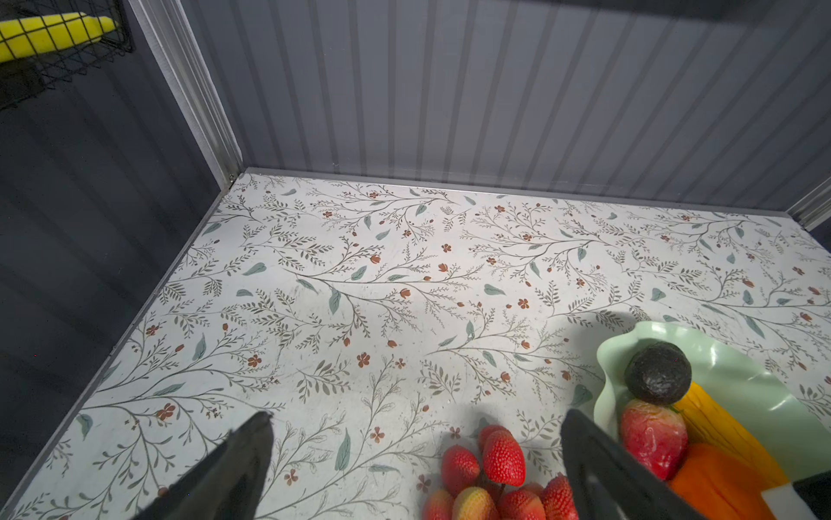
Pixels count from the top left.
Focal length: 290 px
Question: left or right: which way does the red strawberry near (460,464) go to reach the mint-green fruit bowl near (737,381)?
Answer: Right.

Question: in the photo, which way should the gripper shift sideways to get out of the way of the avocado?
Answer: Left.

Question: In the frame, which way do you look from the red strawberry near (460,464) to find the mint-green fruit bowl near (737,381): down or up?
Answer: Up.

